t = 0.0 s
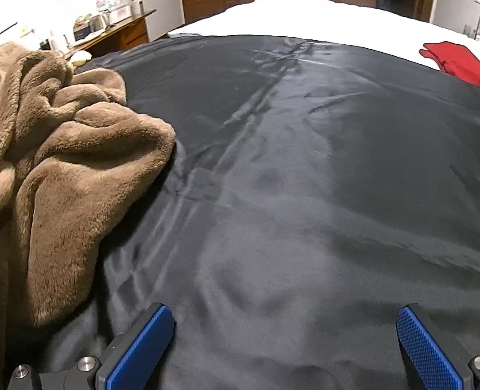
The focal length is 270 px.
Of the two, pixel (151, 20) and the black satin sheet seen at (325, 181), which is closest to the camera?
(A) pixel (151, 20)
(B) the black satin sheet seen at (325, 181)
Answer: (B)
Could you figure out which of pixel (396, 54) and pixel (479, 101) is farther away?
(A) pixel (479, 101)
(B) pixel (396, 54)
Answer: (B)
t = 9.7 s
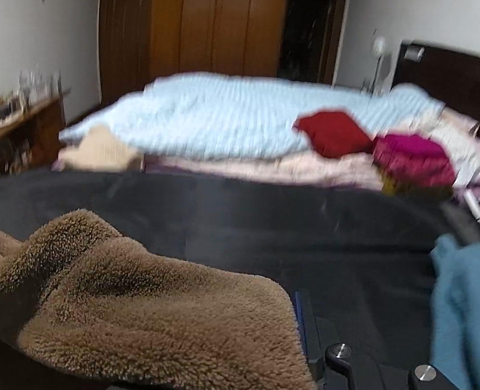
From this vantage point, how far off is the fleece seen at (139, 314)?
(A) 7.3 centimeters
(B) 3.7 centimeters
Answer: (A)
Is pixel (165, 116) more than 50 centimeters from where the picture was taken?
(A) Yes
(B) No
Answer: (A)
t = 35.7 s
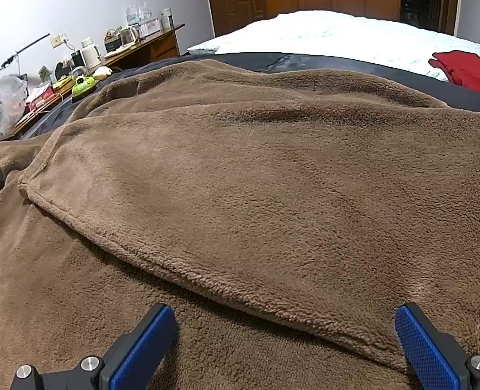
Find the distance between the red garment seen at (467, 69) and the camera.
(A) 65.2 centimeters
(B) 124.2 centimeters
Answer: (A)
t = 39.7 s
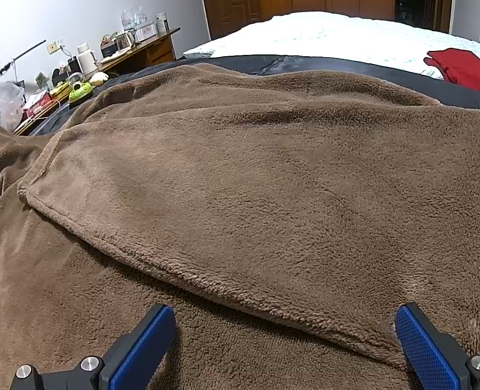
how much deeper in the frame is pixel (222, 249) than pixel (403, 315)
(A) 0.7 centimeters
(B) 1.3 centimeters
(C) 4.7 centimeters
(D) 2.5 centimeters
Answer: (C)
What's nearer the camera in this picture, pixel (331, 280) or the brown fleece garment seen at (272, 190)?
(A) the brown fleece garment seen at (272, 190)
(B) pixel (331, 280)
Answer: (B)
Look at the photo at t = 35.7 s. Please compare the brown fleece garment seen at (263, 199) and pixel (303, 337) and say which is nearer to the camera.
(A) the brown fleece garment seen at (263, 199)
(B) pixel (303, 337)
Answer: (B)
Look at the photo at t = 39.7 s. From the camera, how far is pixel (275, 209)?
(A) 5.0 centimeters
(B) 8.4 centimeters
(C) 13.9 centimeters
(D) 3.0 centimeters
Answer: (C)
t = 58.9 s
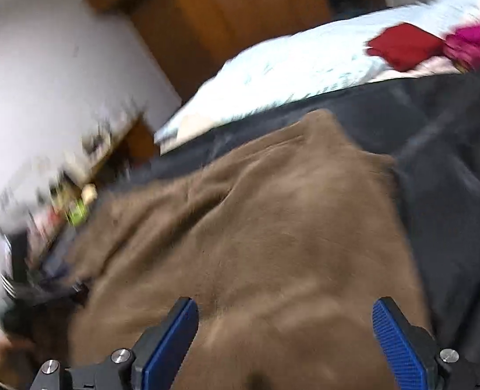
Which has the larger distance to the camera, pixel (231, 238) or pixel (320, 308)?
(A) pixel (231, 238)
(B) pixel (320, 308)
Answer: (A)
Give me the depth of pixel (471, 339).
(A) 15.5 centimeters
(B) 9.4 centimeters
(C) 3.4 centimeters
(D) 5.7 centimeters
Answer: (B)
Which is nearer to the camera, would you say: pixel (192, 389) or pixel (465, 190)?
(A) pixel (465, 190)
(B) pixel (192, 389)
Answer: (B)
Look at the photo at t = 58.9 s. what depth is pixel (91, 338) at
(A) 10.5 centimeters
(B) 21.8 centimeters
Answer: (B)
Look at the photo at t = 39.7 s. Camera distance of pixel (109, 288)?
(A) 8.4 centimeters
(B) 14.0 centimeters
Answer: (B)
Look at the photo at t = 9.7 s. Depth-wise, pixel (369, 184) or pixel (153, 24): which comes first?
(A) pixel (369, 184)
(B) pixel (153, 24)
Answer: (A)
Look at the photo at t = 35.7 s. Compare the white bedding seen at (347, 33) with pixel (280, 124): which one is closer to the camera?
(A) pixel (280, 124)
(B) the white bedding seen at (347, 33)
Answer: (A)
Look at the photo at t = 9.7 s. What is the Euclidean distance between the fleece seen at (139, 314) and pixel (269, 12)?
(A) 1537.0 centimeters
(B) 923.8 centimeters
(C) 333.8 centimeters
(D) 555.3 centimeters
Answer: (C)
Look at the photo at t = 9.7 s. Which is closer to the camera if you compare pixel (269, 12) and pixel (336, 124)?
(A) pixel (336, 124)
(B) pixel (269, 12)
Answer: (A)
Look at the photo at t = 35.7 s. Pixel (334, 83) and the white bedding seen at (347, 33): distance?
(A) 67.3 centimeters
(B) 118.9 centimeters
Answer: (B)
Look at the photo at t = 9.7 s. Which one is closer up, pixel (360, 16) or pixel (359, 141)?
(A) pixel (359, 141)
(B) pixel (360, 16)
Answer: (A)
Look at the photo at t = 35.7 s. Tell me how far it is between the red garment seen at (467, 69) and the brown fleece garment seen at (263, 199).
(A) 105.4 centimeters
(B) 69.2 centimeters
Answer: (A)
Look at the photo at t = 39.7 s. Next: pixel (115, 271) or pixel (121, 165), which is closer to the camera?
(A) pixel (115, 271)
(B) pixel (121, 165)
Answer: (A)
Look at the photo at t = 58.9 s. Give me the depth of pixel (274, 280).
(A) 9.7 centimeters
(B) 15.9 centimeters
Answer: (B)
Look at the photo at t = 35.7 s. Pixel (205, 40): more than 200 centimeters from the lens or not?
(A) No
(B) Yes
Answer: (B)
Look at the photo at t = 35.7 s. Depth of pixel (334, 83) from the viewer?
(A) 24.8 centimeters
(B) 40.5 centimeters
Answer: (A)
